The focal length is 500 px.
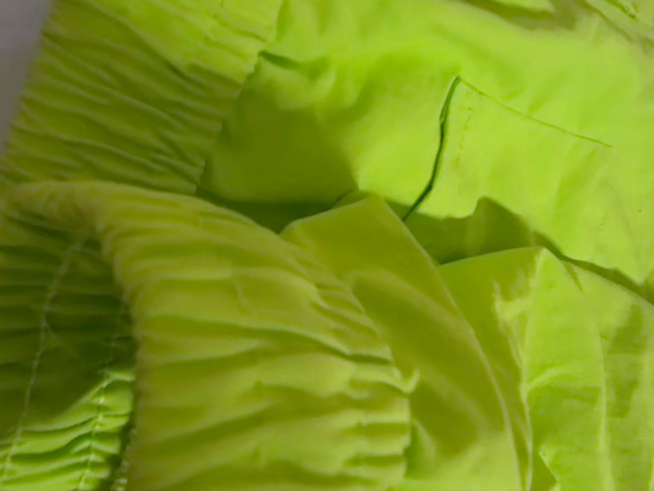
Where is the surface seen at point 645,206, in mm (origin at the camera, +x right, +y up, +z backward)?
(179, 20, -314)

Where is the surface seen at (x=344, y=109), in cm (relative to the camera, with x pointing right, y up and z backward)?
(0.4, 3.8, -15.1)

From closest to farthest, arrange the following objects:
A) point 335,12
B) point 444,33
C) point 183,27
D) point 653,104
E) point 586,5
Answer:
1. point 183,27
2. point 335,12
3. point 444,33
4. point 586,5
5. point 653,104

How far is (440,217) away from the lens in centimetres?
19.1

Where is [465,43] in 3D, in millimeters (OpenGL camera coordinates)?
(43, 61, -171)

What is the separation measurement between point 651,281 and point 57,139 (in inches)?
14.13

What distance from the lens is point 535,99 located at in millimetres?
208

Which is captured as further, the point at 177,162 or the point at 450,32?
the point at 450,32

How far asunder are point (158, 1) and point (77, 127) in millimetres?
33

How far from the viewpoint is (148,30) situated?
0.11 m

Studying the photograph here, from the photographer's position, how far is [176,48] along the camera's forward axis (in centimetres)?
11.8

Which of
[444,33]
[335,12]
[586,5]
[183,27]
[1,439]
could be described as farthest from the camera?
[586,5]

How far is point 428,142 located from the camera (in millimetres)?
175

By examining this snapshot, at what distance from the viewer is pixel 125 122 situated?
0.12m

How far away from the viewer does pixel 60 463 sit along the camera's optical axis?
0.10 meters

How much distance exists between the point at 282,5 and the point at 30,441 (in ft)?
0.38

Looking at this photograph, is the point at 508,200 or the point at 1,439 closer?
the point at 1,439

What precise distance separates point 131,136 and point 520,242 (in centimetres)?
17.7

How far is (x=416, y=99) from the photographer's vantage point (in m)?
0.17

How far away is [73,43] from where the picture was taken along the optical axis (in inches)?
4.29

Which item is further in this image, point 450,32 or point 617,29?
point 617,29

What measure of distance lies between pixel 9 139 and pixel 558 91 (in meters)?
0.20

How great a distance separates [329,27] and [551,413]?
0.593ft
